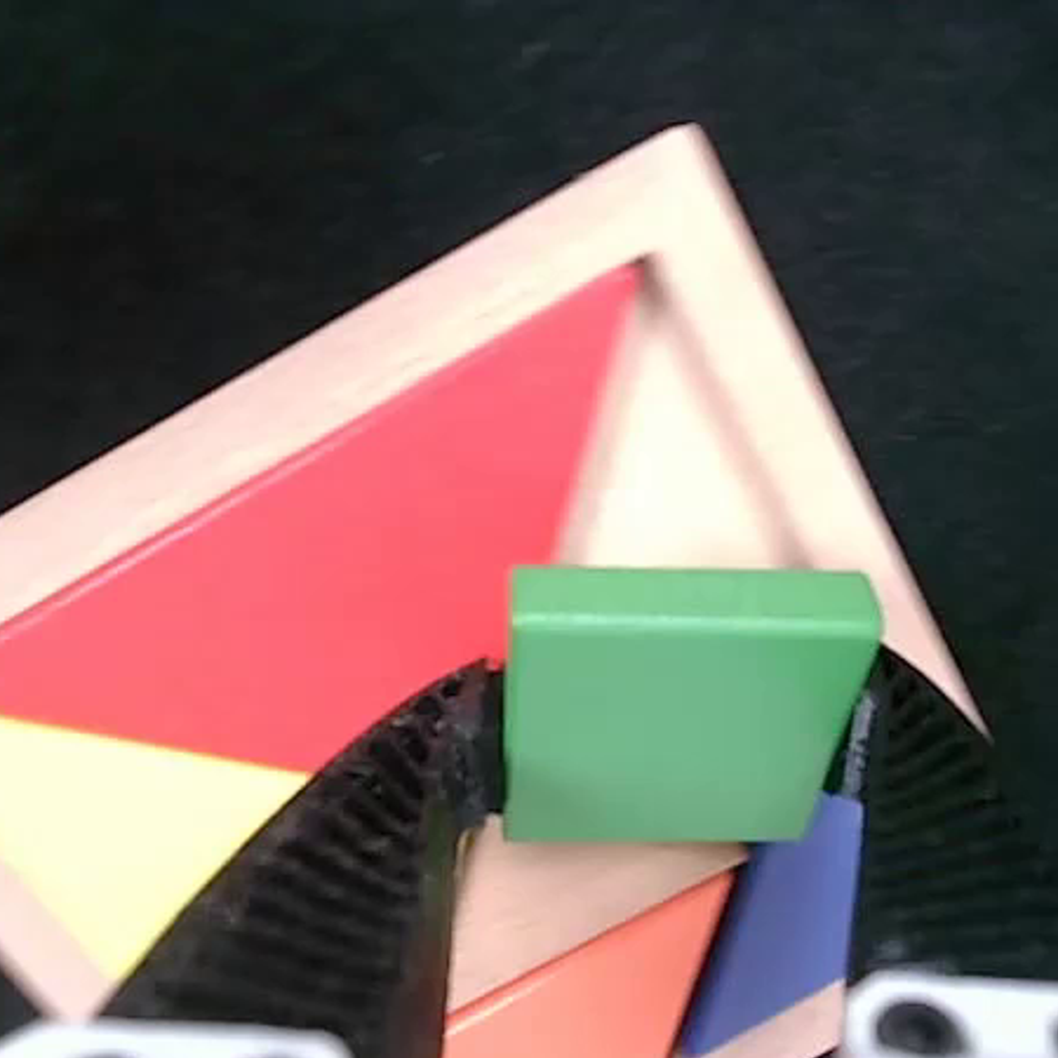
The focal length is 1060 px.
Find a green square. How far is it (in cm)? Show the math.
Position in the image: (678, 704)
Edge pixels: (506, 702), (849, 708)
Apparent size = sqrt((849 - 506)^2 + (708 - 702)^2) = 343 px
Physical size ≈ 3.9 cm
Depth = focal length * physical size / apparent size = 1060 * 3.9 / 343 = 12.1 cm
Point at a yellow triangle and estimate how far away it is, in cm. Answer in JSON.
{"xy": [114, 828], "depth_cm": 13.6}
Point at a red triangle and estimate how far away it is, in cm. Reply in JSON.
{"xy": [276, 621], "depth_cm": 13.2}
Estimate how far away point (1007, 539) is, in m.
0.15
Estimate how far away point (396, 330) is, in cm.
12.6
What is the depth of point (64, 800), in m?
0.13
